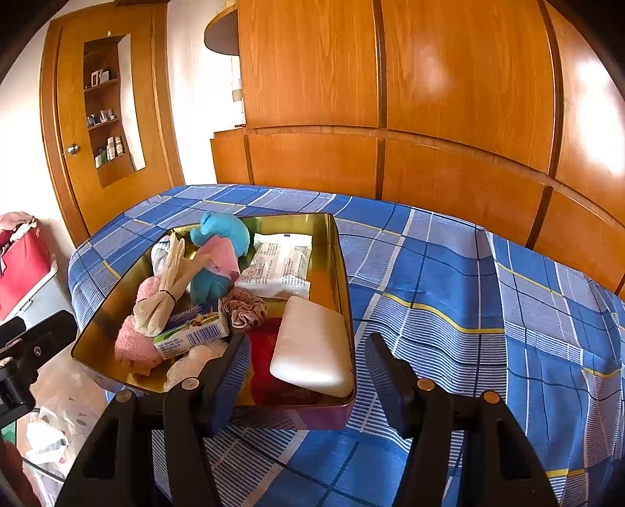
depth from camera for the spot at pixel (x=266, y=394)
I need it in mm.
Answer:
160 mm
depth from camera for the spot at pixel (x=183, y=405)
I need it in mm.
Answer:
61 mm
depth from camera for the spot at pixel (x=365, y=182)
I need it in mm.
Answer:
505 mm
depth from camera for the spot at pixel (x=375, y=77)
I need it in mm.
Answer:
348 mm
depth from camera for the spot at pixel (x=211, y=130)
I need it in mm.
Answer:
1241 mm
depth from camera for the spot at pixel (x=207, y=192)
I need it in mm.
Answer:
644 mm
